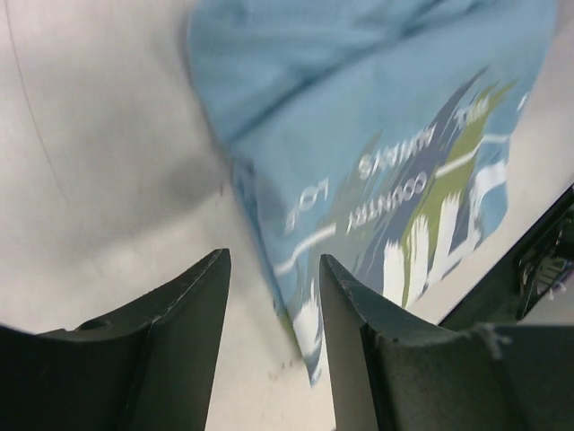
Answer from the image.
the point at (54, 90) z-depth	15.0 centimetres
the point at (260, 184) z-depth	19.1 centimetres
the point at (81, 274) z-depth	17.7 centimetres
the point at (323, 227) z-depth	22.9 centimetres
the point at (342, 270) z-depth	11.5 centimetres
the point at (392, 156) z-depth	24.7 centimetres
